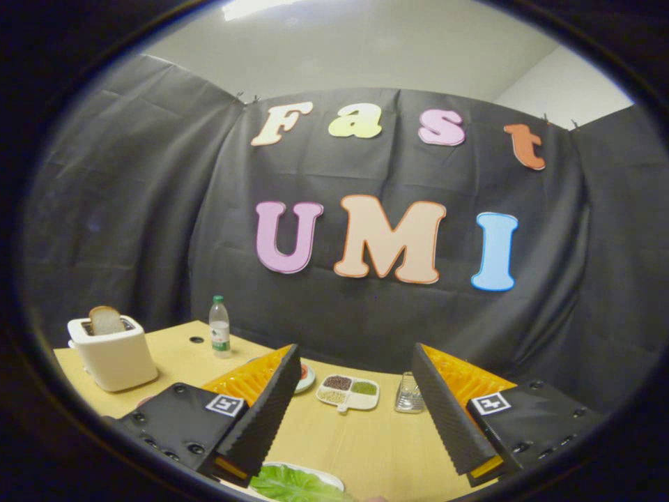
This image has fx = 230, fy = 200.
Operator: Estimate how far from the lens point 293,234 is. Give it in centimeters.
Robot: Around 80.9cm.
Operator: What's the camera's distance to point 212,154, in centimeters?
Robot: Around 97.6cm.
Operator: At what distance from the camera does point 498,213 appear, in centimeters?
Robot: Around 59.5cm.
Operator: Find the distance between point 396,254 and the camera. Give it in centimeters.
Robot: Around 68.6cm.
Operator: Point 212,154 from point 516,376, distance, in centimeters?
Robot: Around 177.7cm.
